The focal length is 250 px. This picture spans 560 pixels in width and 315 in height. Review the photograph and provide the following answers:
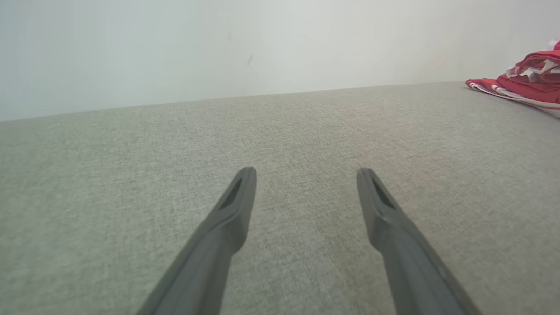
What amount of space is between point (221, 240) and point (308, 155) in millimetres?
101

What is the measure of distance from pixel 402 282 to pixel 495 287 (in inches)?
2.73

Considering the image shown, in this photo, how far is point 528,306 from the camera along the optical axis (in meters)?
0.088

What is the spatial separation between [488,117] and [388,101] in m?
0.110

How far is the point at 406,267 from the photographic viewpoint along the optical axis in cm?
6.3

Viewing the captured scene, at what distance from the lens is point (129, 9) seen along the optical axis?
0.360 meters

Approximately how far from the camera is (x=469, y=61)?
0.690m

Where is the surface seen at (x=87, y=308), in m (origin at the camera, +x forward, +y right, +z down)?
(0.081, -0.063, 0.049)

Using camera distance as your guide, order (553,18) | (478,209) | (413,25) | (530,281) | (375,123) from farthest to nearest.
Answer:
(553,18) > (413,25) > (375,123) > (478,209) > (530,281)

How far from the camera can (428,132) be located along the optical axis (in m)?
0.210

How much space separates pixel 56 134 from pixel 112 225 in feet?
0.373

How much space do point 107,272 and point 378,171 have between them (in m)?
0.145

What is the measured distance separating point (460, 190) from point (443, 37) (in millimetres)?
643

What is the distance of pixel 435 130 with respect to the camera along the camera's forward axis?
21.7 centimetres

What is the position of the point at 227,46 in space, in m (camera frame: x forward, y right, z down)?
(0.435, -0.086, -0.186)

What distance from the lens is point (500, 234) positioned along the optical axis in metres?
0.118

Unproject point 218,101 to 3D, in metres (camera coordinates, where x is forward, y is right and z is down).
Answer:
(0.252, -0.060, -0.055)

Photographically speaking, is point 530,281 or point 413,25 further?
point 413,25

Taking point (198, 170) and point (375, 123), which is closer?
point (198, 170)

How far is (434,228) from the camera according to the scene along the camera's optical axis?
0.119 meters

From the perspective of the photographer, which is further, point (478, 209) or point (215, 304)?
point (478, 209)

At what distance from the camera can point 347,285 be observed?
0.093 metres

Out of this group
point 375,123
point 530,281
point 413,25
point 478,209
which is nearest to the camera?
point 530,281
